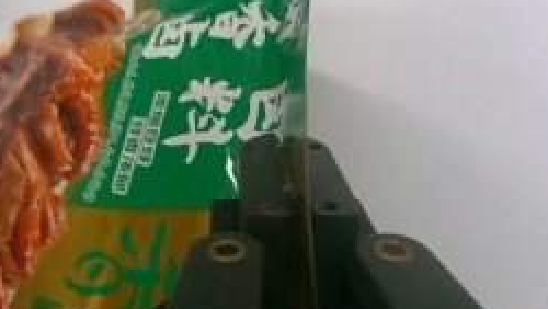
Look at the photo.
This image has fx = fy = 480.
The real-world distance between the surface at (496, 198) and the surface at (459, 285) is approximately 0.12 m.
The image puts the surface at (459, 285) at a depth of 0.07 m.
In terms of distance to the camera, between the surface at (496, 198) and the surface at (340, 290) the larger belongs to the surface at (496, 198).
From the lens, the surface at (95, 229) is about 0.18 m away.
